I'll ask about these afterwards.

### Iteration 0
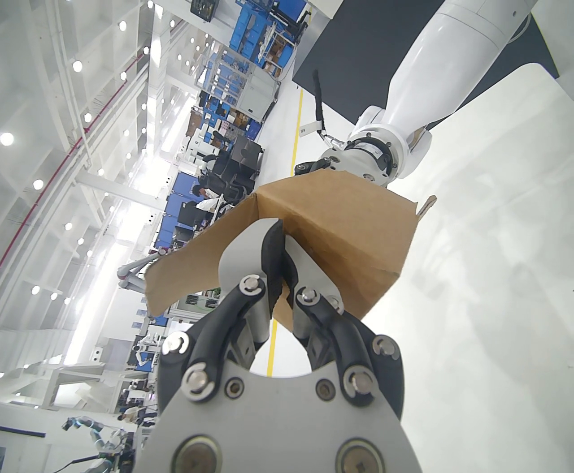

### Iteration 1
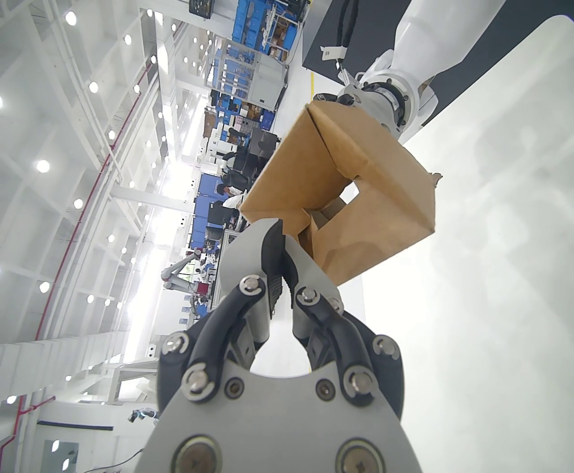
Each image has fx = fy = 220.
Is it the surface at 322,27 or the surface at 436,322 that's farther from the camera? My answer is the surface at 322,27.
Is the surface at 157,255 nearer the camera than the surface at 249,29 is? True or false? false
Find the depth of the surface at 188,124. 8.37 meters from the camera.
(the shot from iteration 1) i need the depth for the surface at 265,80 It's about 5.19 meters away.
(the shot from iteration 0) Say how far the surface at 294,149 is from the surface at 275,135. Straight line: 1.53 meters.
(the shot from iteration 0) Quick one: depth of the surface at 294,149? It's roughly 3.15 meters from the lens.
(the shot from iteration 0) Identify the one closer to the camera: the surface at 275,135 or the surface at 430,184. The surface at 430,184.
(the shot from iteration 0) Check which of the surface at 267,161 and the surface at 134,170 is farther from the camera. The surface at 134,170 is further away.
